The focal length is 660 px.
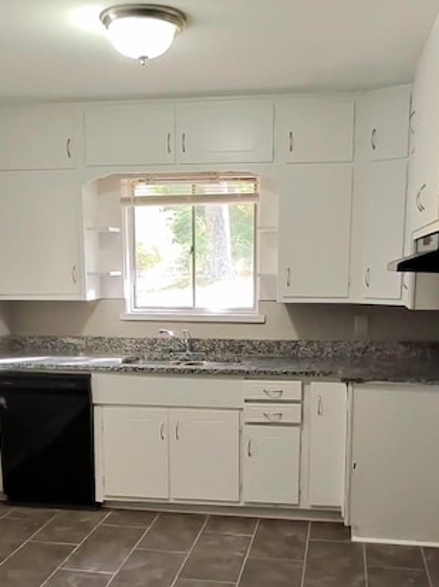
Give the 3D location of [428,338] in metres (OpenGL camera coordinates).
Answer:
(1.31, -0.30, -4.15)

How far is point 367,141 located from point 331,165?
0.23m

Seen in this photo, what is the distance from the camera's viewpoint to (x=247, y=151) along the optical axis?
4030mm

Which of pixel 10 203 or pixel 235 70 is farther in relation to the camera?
pixel 10 203

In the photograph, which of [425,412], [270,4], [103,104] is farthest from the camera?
[103,104]

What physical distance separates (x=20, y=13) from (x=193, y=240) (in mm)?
2012

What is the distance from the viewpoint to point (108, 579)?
301 cm

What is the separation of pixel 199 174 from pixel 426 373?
1886mm

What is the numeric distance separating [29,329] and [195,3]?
2686 mm

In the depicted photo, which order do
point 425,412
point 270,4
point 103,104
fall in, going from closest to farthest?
point 270,4 → point 425,412 → point 103,104

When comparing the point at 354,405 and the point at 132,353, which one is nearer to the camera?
the point at 354,405

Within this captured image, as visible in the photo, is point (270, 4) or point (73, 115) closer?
point (270, 4)

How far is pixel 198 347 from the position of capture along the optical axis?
4.40 metres

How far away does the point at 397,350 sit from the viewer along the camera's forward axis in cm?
416

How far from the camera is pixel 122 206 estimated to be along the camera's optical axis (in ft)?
14.9

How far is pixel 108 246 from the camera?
14.9 ft

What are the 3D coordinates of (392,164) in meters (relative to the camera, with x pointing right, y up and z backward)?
(0.95, 0.69, -3.79)

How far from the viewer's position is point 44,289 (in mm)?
4258

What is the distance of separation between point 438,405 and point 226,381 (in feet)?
3.86

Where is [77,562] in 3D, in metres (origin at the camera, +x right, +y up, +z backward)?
(-0.73, -1.37, -3.20)

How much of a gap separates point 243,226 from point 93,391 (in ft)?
4.76

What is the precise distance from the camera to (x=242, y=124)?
4030 millimetres

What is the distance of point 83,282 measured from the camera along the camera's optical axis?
13.9 feet
